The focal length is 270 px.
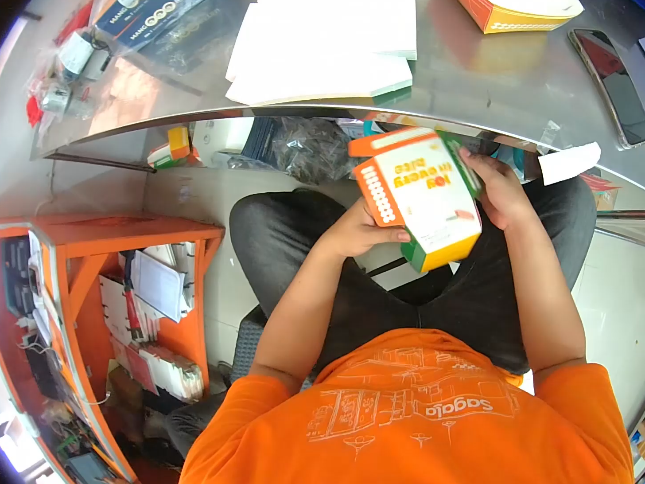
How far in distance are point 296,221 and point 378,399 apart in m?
0.669

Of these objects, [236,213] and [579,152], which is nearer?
[579,152]

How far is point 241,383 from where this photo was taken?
372 millimetres

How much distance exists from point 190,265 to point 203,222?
31.5 centimetres

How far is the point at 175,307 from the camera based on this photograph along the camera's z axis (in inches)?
36.83

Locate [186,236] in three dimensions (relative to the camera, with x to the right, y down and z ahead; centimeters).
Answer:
(-70.3, -2.8, 126.6)

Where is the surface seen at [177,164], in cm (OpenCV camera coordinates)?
(-77.4, -39.5, 123.3)

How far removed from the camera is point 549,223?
323 mm

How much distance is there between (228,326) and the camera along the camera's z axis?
4.273 ft

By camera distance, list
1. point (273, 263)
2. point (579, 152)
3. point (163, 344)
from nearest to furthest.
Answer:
point (579, 152) → point (273, 263) → point (163, 344)

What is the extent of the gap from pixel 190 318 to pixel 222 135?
77.1cm

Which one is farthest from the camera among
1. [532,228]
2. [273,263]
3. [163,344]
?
[163,344]

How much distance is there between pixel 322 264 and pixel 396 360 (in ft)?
0.584

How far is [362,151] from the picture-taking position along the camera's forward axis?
0.372 meters

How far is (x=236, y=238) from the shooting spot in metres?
0.533

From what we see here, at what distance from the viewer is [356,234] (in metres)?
0.386

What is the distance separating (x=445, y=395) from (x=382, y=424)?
0.083 metres

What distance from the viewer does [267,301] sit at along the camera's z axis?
51.8 centimetres

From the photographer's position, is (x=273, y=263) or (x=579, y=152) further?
(x=273, y=263)

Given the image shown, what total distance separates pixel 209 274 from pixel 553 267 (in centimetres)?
123.7

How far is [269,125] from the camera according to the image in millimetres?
931

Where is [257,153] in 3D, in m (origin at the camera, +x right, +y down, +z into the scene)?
(-0.247, -0.323, 0.954)

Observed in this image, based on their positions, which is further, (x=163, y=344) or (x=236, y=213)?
(x=163, y=344)
